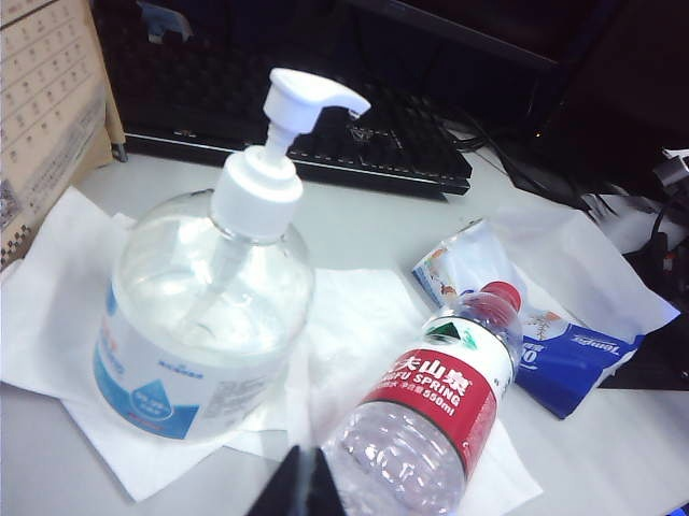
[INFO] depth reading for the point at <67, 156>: 27.5 centimetres.
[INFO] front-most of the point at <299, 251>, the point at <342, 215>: The point at <299, 251>.
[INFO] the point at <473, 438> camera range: 22.9 centimetres.
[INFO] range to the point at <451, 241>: 39.4 centimetres.
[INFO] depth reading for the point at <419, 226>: 47.6 centimetres.
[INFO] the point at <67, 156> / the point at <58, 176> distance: 1.5 centimetres.
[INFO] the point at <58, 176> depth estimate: 26.8 centimetres.
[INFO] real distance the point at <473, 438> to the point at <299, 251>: 11.9 centimetres.
